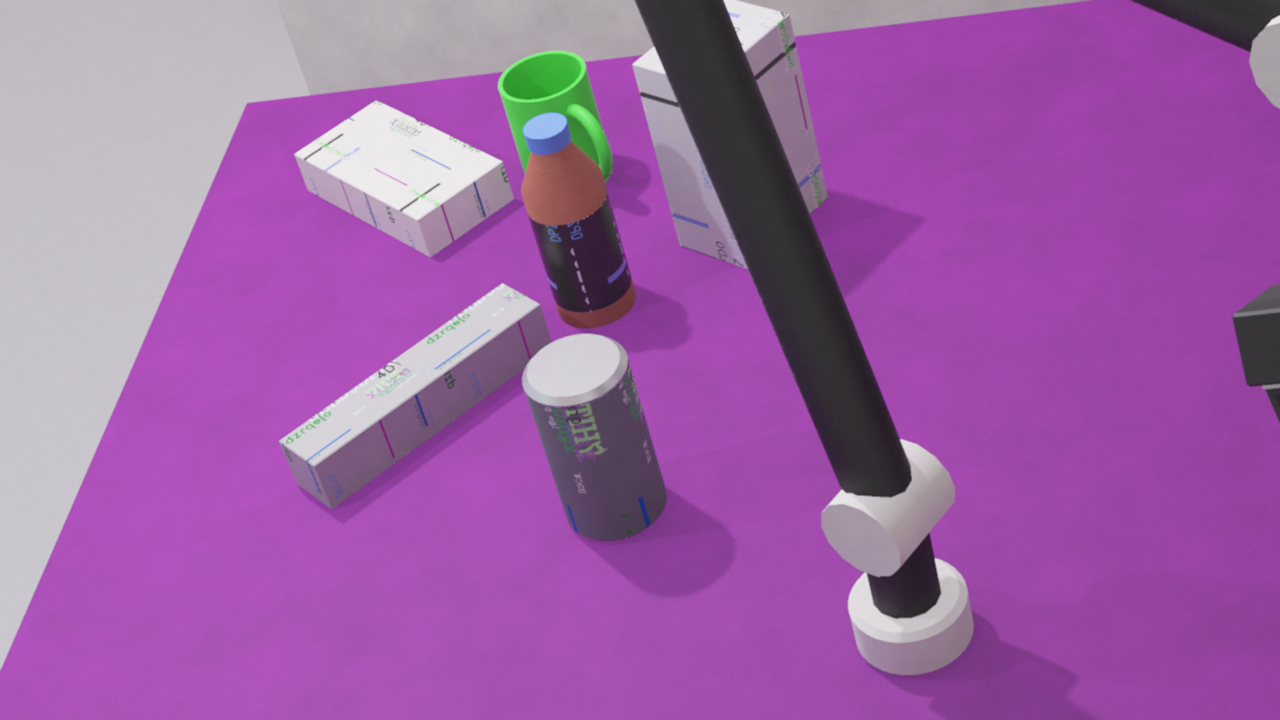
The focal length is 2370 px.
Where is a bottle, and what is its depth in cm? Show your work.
Position in the image: (574, 227)
Opposite edges: (533, 232), (611, 208)
Size in the image = √((611 - 533)² + (232 - 208)²) = 82 px
True size ≈ 5.6 cm
Depth = focal length · true size / size in the image = 2370 · 5.6 / 82 = 161.9 cm
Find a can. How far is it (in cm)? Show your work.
Position in the image: (595, 436)
Opposite edges: (564, 338), (629, 536)
Size in the image = √((629 - 564)² + (536 - 338)²) = 208 px
True size ≈ 13.2 cm
Depth = focal length · true size / size in the image = 2370 · 13.2 / 208 = 150.4 cm
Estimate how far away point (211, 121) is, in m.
3.37
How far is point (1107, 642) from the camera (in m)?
1.34
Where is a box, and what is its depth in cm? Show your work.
Position in the image: (415, 395)
Opposite edges: (296, 481), (541, 308)
Size in the image = √((541 - 296)² + (481 - 308)²) = 300 px
True size ≈ 20.6 cm
Depth = focal length · true size / size in the image = 2370 · 20.6 / 300 = 162.7 cm
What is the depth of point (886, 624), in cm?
133.6
